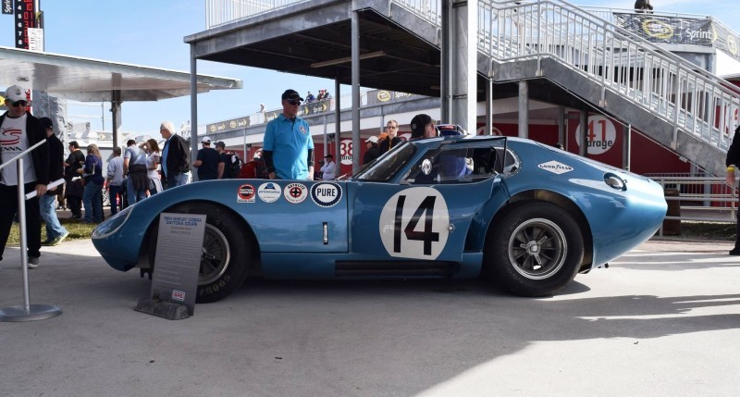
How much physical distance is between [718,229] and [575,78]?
3.73m

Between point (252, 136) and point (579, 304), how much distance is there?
3290 cm

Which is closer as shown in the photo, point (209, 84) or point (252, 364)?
point (252, 364)

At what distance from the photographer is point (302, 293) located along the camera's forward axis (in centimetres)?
496

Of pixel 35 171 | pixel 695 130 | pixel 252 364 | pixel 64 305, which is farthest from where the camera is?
pixel 695 130

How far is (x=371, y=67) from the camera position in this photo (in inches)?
581

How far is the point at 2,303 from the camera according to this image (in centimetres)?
469

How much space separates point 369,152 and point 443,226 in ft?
17.0

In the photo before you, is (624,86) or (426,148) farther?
(624,86)

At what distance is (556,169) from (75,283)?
422 centimetres

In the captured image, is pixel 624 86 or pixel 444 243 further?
pixel 624 86

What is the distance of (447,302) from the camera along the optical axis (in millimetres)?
4656

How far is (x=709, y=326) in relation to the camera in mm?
3980

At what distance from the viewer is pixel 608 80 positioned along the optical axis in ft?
34.0

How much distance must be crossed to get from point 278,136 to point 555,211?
2.84 meters

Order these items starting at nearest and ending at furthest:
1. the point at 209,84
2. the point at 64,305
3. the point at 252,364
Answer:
the point at 252,364 < the point at 64,305 < the point at 209,84

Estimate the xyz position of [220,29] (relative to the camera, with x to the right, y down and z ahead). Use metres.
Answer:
(-2.95, -3.34, 12.21)

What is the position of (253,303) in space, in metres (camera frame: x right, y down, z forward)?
(-0.87, 0.78, 4.62)

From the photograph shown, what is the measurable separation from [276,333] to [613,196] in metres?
2.75

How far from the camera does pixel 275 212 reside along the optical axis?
460cm

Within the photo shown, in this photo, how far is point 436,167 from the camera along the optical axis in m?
4.91

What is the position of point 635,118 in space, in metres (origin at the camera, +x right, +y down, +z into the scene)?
(4.24, -1.27, 9.88)

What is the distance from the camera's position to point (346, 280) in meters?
5.50
